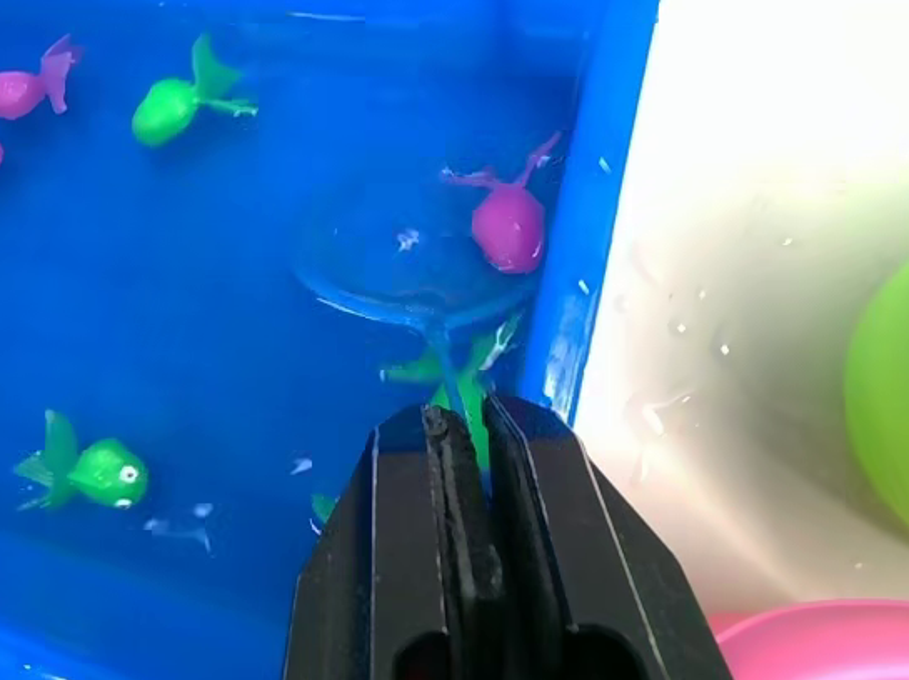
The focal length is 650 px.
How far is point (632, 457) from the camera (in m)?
0.18
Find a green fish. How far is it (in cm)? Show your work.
Pixel: (172, 102)
Edges: (143, 102), (238, 71)
Size in pixels = sqrt((238 - 143)^2 + (102 - 71)^2) = 100 px
Real size ≈ 3.0 cm
Depth = focal length * real size / size in pixels = 650 * 3.0 / 100 = 19.5 cm
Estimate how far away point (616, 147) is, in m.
0.12
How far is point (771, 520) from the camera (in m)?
0.17
